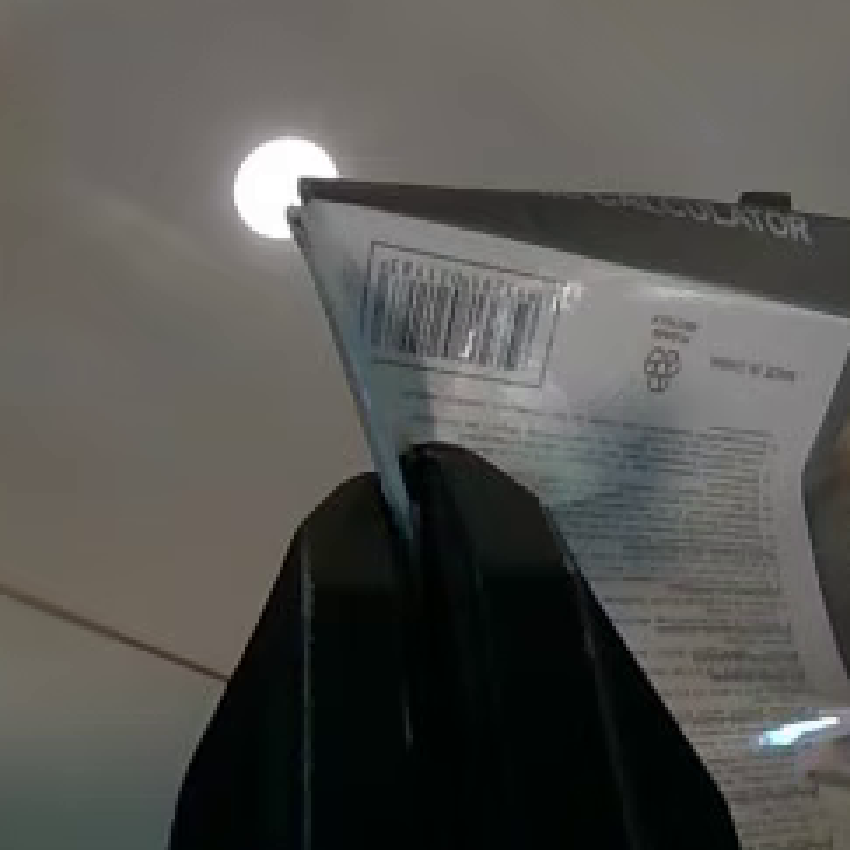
distance from the barcode at <438, 313> to the printed plastic wrapper at <673, 365>: 2.9 cm
the barcode at <438, 313> width across: 1.0 cm
the printed plastic wrapper at <673, 365> range from camera: 14.8 cm
